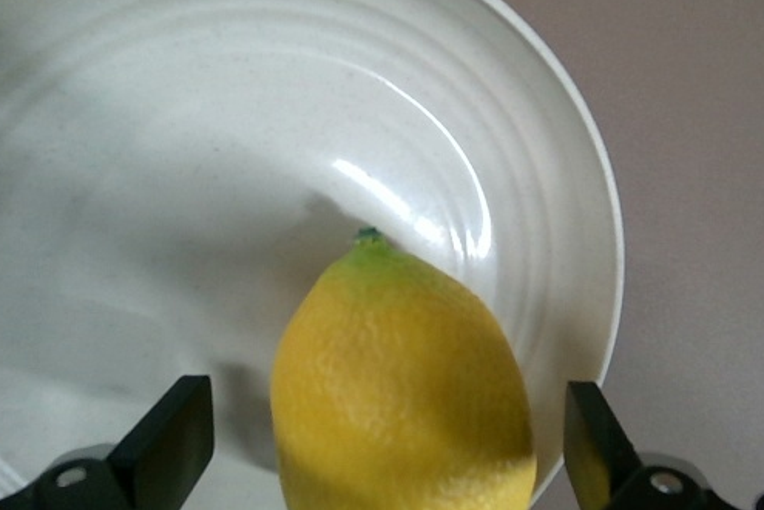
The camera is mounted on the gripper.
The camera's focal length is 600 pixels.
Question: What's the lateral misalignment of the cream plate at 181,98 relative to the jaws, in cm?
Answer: Left: 4.8 cm

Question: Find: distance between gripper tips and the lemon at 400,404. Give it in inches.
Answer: 1.9 in

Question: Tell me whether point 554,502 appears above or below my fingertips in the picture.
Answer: Below

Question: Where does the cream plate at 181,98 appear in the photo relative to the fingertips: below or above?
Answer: Above

